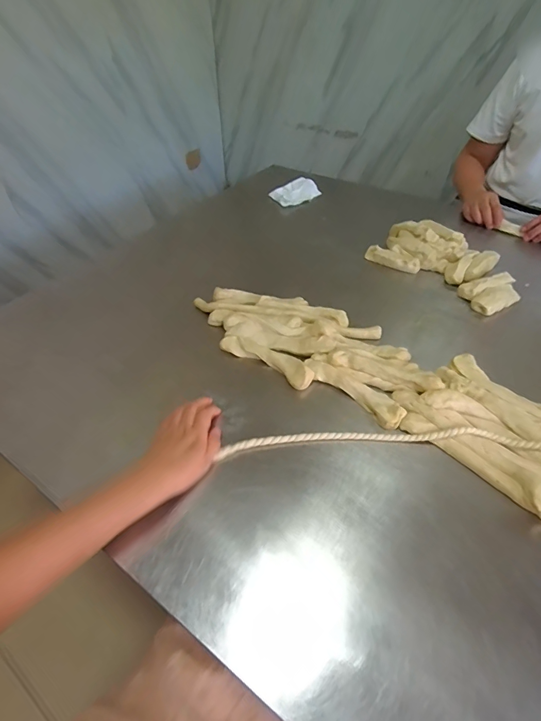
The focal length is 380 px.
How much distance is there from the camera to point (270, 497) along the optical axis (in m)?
0.473

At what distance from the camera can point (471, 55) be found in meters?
1.226

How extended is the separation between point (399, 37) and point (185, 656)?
1734mm

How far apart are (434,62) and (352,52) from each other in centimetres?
28.1

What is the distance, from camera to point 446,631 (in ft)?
1.227

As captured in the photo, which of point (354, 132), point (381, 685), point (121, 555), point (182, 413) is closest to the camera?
point (381, 685)

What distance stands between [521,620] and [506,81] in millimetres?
1240

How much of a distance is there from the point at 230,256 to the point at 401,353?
0.681 metres

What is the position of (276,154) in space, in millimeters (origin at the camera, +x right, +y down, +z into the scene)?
(26, -888, 1652)

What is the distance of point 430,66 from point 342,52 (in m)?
0.308

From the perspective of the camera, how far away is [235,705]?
1.484 feet

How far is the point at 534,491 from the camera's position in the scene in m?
0.448

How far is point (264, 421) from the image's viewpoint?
57.0 cm

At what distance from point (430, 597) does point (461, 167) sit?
4.058 ft

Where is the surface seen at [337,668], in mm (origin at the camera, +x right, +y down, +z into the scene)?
(63, 293, 364)

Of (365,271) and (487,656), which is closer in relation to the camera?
(487,656)

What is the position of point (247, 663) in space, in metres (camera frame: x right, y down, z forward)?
(-0.023, 0.296, 0.375)

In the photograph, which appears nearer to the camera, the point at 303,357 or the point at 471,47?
the point at 303,357

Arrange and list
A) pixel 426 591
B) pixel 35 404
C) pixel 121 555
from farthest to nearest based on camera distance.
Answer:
pixel 35 404, pixel 121 555, pixel 426 591

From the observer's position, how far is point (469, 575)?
1.334 feet

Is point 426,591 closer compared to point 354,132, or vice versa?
point 426,591

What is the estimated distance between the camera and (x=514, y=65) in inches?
39.17

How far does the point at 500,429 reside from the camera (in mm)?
537
